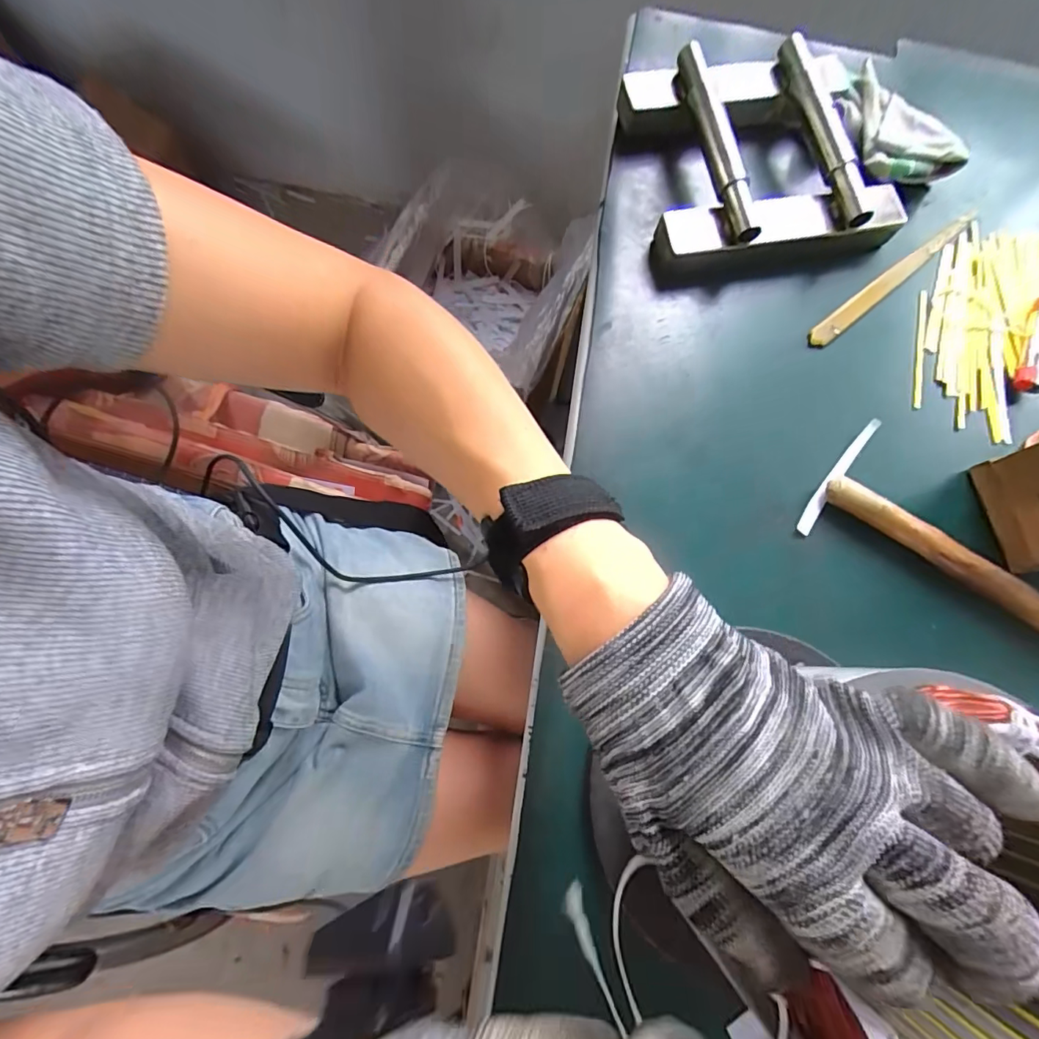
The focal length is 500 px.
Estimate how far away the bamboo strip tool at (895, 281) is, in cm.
42.4
